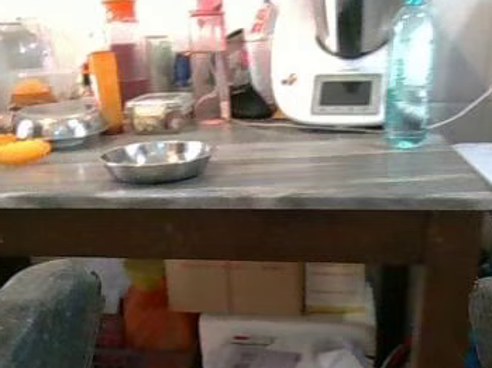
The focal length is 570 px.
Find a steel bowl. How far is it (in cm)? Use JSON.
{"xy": [69, 121], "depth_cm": 98.1}
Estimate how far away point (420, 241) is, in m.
0.67
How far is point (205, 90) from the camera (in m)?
1.18
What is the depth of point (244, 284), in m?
1.27
